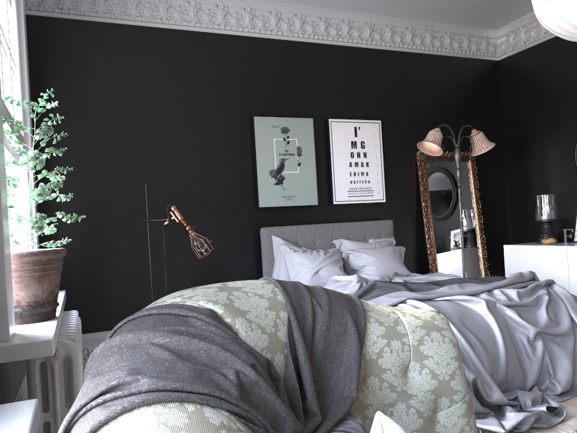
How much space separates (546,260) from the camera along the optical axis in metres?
5.95

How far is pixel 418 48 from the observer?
670 centimetres

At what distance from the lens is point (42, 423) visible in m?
2.40

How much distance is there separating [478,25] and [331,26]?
2.26 m

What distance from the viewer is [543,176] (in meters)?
6.69

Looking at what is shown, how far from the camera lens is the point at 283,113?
19.5ft

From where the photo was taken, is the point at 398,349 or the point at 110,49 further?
the point at 110,49

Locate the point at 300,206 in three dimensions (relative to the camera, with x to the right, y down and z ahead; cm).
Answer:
(14, -24, 595)

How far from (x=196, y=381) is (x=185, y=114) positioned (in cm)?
493

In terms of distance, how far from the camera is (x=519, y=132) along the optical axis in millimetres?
7015

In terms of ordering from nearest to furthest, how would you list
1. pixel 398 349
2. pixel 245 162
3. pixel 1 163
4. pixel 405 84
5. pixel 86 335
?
pixel 398 349, pixel 1 163, pixel 86 335, pixel 245 162, pixel 405 84

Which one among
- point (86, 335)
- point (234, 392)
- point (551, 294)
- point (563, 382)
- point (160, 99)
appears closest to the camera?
point (234, 392)

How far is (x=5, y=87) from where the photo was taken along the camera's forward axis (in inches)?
108

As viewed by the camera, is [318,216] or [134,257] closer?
[134,257]

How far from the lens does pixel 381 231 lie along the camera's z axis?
625 cm

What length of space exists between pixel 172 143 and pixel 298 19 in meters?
2.16

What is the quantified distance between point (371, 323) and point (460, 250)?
215 inches

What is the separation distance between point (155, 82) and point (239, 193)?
1.50 m

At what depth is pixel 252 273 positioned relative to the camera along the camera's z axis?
5765mm

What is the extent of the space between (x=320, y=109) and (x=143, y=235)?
8.57ft

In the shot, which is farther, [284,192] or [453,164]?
[453,164]

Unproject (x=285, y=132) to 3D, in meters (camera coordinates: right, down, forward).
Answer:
(-0.04, -1.11, 5.91)

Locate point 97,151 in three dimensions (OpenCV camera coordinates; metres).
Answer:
(-1.97, -0.77, 5.14)
